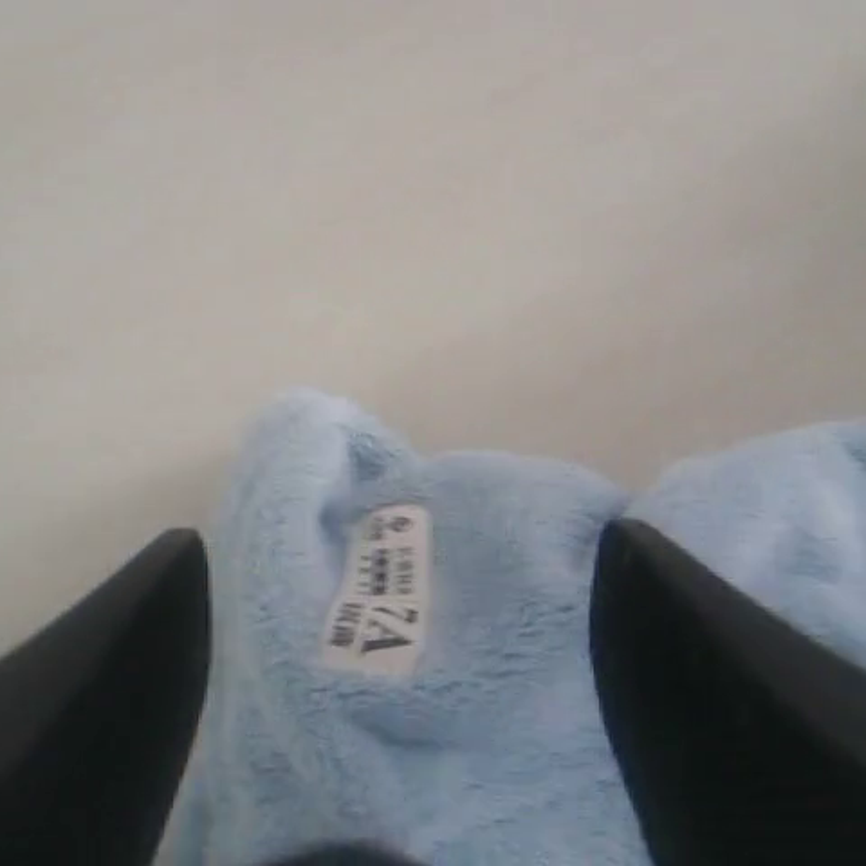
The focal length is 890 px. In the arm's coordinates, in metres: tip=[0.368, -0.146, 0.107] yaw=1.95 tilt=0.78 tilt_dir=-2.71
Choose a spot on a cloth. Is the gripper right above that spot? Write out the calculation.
Cloth: at (495, 724)
Spot straight below the gripper: (424, 682)
Error right in the picture ~ 0.014 m
Error up in the picture ~ -0.006 m
Picture right, in the arm's axes = (cos(yaw), sin(yaw)) = (cos(1.95), sin(1.95)) = (-0.370, 0.929)
Picture up, in the arm's axes = (-sin(yaw), cos(yaw)) = (-0.929, -0.370)
Move = error right * picture right + error up * picture up = 0.014 * (-0.370, 0.929) + (-0.006) * (-0.929, -0.370) = (0.000, 0.015) m
Goal = tip + move = (0.368, -0.146) + (0.000, 0.015) = (0.368, -0.131) m
Length of the move = sqrt(0.000**2 + 0.015**2) = 0.015 m
Lined up (within 0.02 m)? 0.015 < 0.02, so yes
